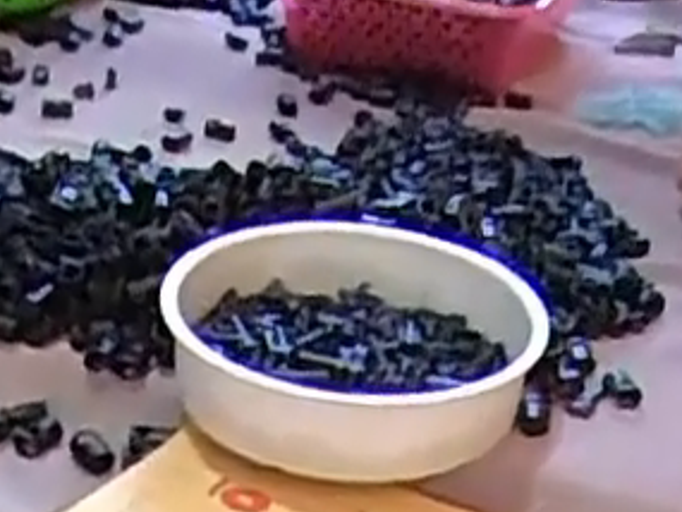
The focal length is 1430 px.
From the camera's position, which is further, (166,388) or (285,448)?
(166,388)

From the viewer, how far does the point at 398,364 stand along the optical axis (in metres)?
0.613

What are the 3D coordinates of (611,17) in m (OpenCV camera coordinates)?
(0.238, -0.210, 1.244)

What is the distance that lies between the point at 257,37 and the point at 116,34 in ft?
0.357

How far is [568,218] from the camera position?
2.673 ft

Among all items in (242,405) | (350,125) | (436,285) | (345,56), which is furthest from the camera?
(345,56)

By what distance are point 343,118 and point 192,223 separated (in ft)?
0.901

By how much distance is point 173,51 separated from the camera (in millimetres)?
1053

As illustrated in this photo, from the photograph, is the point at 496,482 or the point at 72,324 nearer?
the point at 496,482

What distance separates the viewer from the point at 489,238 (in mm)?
756

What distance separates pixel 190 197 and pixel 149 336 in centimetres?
10.2

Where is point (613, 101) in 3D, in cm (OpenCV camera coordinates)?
(20.3, -11.5, 105.4)

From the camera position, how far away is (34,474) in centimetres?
58.8

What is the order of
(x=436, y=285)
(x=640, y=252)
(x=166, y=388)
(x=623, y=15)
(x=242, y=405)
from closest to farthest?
(x=242, y=405)
(x=166, y=388)
(x=436, y=285)
(x=640, y=252)
(x=623, y=15)

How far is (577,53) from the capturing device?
1.254 meters

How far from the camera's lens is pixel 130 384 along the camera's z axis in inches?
24.72

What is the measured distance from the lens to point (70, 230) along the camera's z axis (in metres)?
0.685

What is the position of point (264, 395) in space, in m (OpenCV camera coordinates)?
(-0.029, 0.054, 0.556)

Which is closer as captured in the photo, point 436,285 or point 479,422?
point 479,422

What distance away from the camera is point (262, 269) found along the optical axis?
672 mm

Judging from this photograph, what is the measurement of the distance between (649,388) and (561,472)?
9.4cm

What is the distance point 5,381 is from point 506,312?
224 millimetres

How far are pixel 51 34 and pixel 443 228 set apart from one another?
42.5cm
